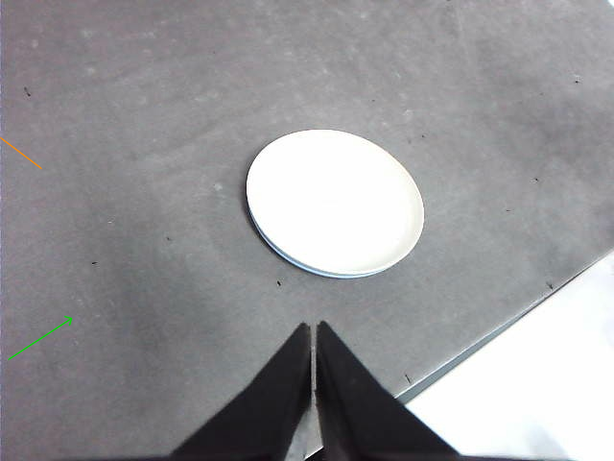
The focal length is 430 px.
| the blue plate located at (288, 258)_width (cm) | 20.8 |
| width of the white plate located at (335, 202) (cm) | 20.8 |
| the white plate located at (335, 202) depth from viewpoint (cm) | 50.9 |
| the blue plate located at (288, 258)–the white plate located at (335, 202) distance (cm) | 9.4 |
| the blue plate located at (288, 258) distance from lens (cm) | 46.5 |
